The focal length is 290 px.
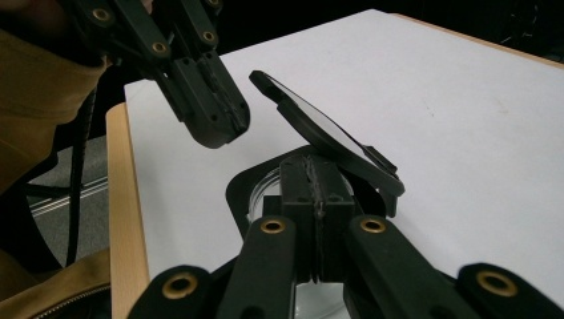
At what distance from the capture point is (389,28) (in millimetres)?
502

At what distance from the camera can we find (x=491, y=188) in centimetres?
24.0

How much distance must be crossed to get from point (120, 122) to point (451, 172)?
40.5 cm

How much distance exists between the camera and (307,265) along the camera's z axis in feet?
0.26

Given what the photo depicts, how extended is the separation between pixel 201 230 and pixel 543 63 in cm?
45.6

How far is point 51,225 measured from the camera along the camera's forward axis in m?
1.20

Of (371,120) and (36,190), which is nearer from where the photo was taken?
(371,120)

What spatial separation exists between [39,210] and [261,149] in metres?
1.44

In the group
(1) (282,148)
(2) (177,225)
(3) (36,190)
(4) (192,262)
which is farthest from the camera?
(3) (36,190)

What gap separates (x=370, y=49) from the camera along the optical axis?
1.481 feet

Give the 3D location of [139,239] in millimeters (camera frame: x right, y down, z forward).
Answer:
(-133, 75, 268)

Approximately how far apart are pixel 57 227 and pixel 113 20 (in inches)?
54.99

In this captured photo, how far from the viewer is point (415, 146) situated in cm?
28.7

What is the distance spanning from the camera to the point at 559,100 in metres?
0.31

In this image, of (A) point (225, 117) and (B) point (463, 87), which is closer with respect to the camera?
(A) point (225, 117)

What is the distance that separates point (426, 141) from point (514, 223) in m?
0.10

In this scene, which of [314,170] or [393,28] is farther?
[393,28]

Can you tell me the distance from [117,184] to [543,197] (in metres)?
0.40

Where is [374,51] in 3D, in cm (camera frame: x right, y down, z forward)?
(14.4, -16.8, 44.7)

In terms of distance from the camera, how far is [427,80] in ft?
1.21

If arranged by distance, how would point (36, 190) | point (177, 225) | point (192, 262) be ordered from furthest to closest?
1. point (36, 190)
2. point (177, 225)
3. point (192, 262)

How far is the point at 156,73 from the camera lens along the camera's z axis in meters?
0.13

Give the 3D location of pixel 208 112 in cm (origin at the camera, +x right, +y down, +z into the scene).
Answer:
(-3.3, -2.1, 13.0)
